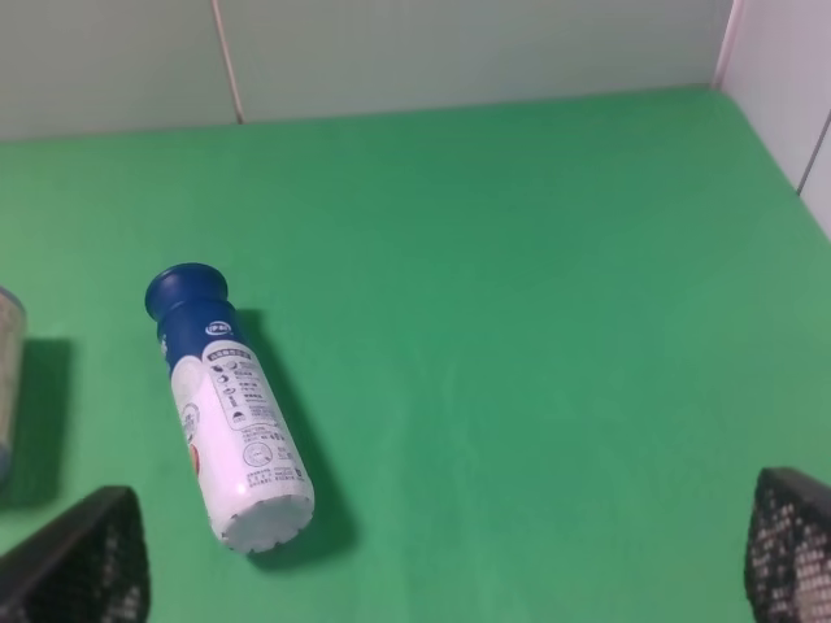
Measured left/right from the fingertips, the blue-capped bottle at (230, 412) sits 3.5 inches to the left.
